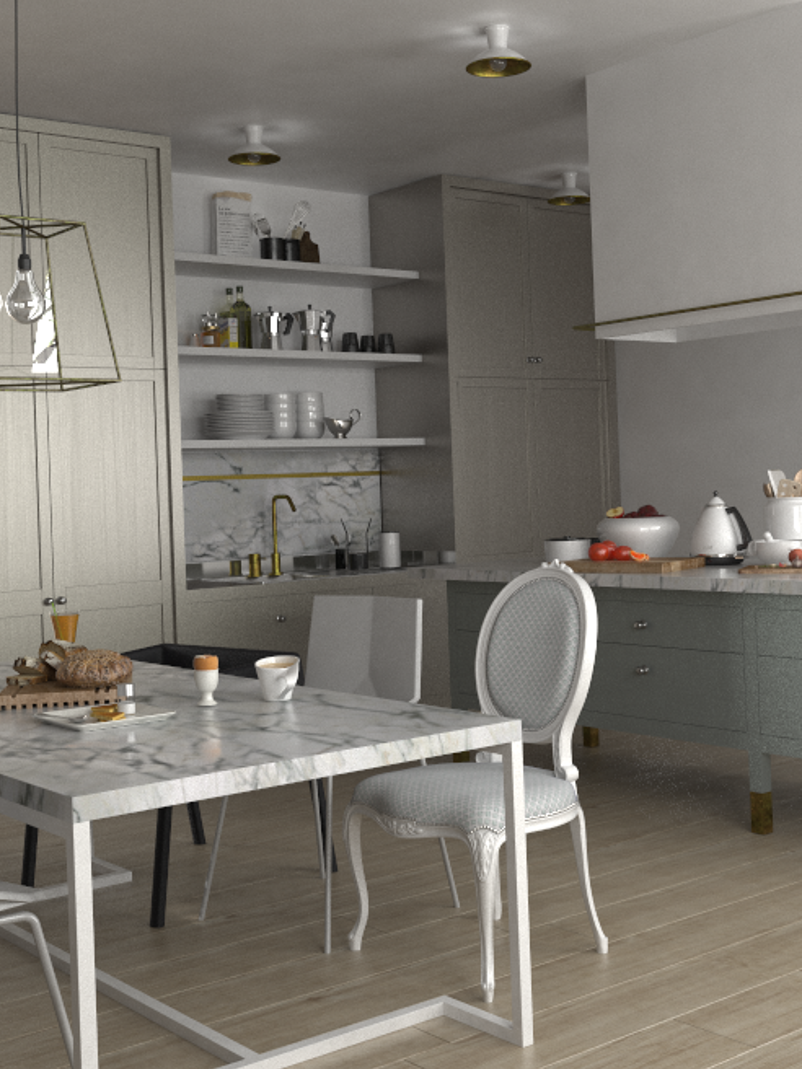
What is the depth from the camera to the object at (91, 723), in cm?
276.2
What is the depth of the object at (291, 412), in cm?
632.4
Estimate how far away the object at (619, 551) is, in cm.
453.2
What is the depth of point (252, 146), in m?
5.340
